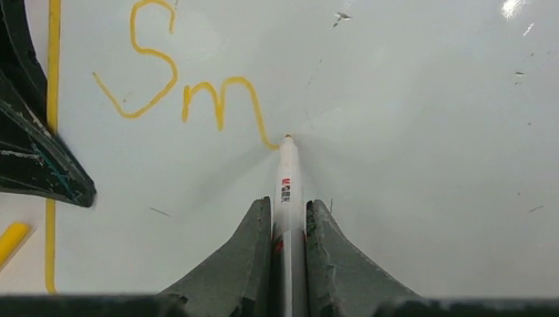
Give me the range from the camera to the spot at pixel x=227, y=92. Use cm. 22.4
How far apart, point to point, are the white marker @ x=288, y=192 and the spot at pixel x=230, y=295? Use cm. 8.2
Compute the depth of the white marker @ x=288, y=192 in camera coordinates. Use cm. 15.8
From this vantage point, how far off is the spot at pixel x=85, y=52? Use cm. 23.7
Depth estimate for the spot at pixel x=463, y=296, please. Use cm. 22.6
I'm trying to figure out if the spot at pixel x=416, y=112 or the spot at pixel x=167, y=273 is closer to the camera. Which? spot at pixel x=416, y=112
Quick one: depth of the spot at pixel x=40, y=177? Use cm. 25.5
